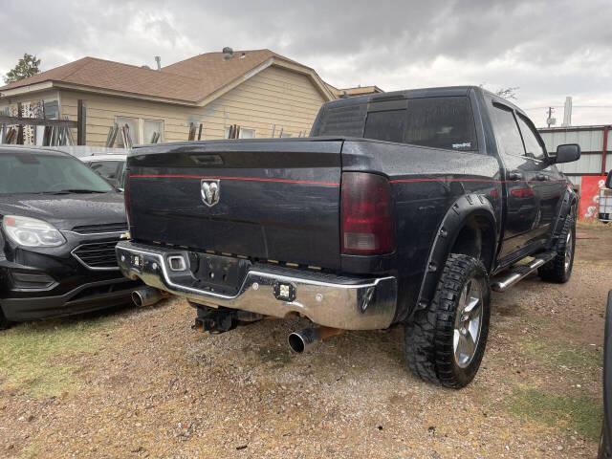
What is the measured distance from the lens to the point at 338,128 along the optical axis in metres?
4.40

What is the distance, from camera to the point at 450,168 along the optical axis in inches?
109

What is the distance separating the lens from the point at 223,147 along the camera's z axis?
8.43ft

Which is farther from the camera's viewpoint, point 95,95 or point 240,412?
point 95,95

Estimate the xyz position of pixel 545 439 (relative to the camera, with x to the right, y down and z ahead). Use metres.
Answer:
(1.26, 1.10, 2.44)

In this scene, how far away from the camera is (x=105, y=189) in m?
5.17

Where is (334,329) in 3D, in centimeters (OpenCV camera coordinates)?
(15, 53, 245)

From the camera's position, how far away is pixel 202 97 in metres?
13.3

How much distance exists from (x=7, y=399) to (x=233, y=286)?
1.70 meters

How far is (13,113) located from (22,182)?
10379 millimetres

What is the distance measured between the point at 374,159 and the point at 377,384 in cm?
159

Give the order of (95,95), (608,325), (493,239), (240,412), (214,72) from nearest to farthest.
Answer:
(608,325) < (240,412) < (493,239) < (95,95) < (214,72)

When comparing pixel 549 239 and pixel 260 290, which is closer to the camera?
pixel 260 290

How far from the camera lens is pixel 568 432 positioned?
8.18 ft

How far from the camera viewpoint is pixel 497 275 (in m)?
5.47

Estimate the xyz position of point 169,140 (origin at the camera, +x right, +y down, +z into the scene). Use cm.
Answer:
(-379, -249, 1292)

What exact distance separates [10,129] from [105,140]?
2008 mm

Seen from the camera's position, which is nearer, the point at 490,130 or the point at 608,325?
the point at 608,325

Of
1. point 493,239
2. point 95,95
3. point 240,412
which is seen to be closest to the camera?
point 240,412

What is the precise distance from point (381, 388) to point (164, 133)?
37.7 ft

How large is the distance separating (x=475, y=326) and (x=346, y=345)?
39.3 inches

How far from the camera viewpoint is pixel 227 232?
2615mm

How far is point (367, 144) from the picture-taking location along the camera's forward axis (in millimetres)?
2199
